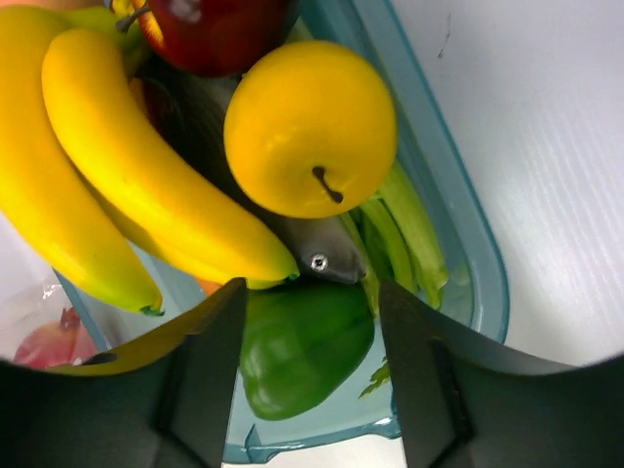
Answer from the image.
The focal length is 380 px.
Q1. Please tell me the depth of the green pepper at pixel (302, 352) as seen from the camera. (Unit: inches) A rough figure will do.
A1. Around 8 in.

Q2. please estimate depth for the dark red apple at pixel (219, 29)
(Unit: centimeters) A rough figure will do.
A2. The dark red apple at pixel (219, 29) sits about 16 cm away.

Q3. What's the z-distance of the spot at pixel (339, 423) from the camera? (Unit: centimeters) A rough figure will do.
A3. Somewhere near 21 cm.

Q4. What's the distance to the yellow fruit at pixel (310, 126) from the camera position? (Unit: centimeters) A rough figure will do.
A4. That's 15 cm.

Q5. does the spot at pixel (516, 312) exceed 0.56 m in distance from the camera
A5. no

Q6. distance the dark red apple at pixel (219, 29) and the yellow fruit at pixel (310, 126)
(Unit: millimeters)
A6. 56 mm

